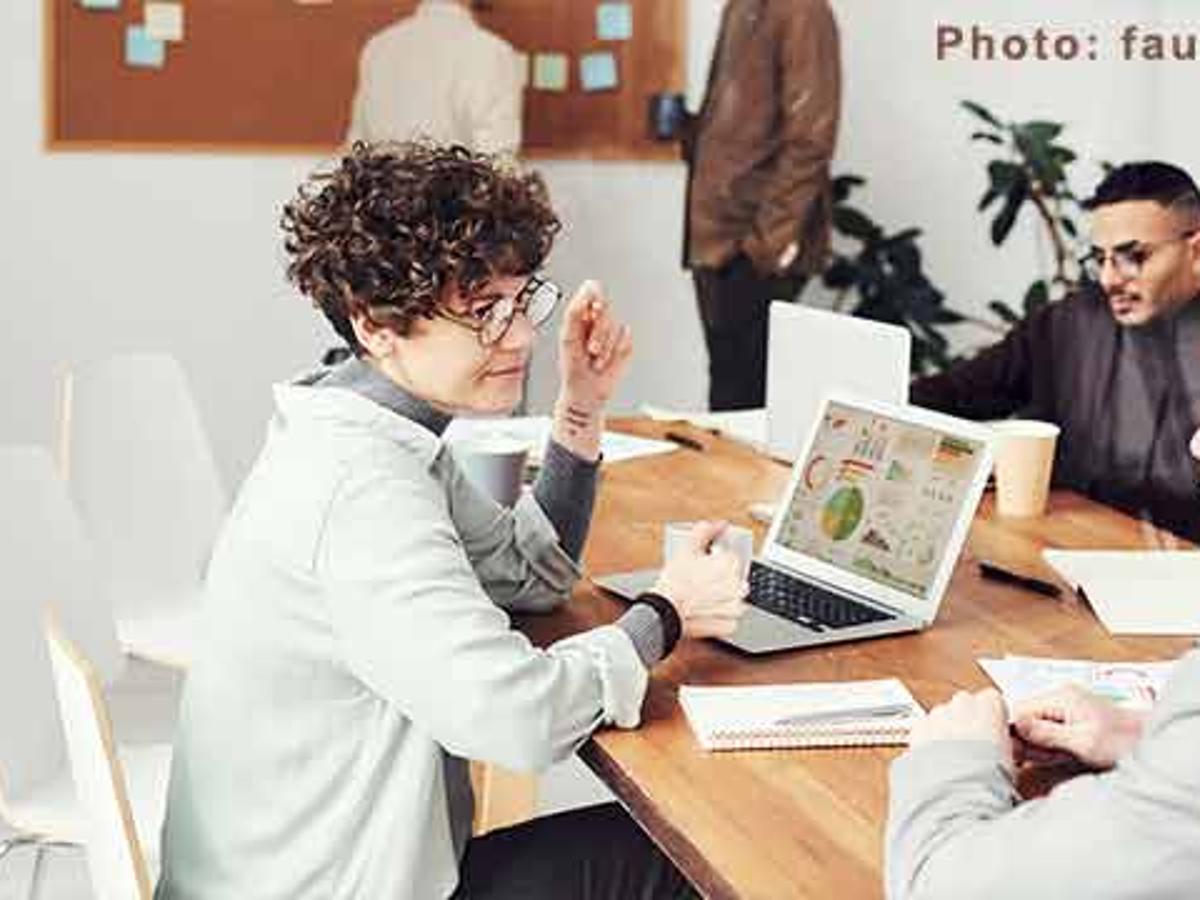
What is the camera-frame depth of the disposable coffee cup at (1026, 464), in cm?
289.5
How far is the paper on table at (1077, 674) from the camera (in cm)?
209.0
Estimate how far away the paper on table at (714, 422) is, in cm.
353.7
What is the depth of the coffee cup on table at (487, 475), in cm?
280.7
